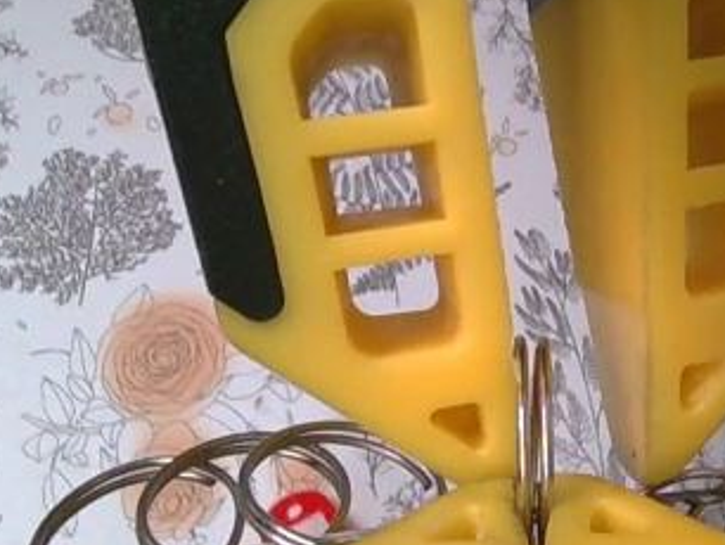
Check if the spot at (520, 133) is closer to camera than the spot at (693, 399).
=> No
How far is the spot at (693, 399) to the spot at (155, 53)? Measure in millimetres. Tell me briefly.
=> About 62 mm apart.
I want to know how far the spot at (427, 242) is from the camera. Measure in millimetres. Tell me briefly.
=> It's about 84 mm away.
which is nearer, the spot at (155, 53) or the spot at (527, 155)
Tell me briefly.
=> The nearer one is the spot at (155, 53).
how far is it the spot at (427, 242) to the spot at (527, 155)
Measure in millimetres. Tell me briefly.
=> approx 268 mm
